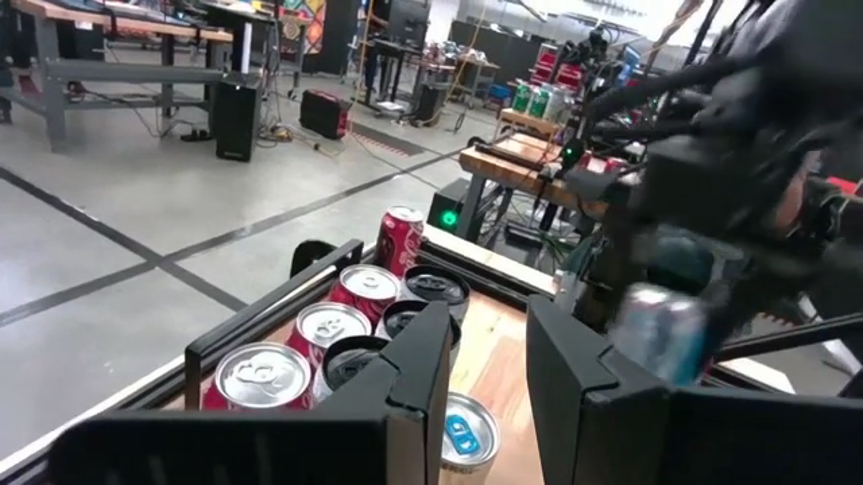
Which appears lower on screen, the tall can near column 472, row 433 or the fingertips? the tall can near column 472, row 433
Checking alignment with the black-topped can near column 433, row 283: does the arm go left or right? left
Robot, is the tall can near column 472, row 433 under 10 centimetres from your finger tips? no
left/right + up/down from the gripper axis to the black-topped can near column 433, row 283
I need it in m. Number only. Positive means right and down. -0.012, 0.093
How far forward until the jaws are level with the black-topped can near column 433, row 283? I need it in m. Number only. 0.223
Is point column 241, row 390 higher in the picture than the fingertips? no
